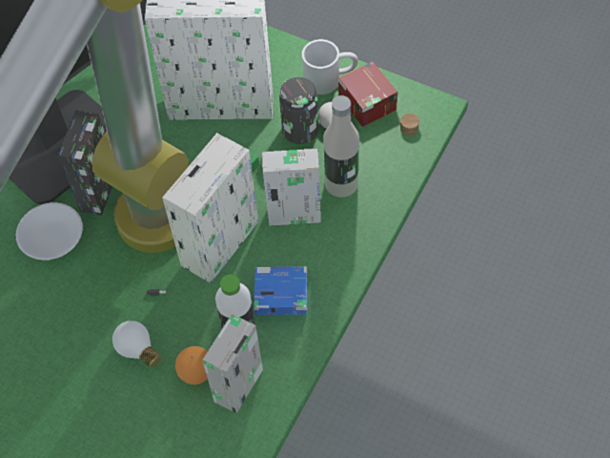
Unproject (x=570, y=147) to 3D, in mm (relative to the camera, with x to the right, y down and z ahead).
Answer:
(764, -234, 3017)

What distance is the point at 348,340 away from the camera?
8.946 feet

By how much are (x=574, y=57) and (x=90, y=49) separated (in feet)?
6.829

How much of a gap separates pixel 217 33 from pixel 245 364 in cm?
56.1

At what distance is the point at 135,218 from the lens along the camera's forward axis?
178.5 cm

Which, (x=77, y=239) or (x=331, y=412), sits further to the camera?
(x=331, y=412)

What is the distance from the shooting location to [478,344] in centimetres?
270.8

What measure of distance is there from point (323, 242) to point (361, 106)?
268mm

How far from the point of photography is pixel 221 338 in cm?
154.7

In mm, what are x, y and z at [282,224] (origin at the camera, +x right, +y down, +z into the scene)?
(-39, -8, 1836)

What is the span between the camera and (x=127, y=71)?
57.85 inches

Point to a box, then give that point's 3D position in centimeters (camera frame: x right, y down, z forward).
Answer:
(213, 207), at (-14.4, -3.4, 164.1)

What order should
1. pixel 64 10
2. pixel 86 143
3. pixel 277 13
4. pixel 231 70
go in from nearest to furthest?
pixel 64 10
pixel 86 143
pixel 231 70
pixel 277 13

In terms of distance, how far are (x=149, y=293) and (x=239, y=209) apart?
0.211 meters

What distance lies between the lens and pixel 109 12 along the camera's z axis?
4.511 feet

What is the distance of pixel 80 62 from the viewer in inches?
72.02

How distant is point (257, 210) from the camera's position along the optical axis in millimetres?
1855

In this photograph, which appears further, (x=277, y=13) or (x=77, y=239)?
(x=277, y=13)
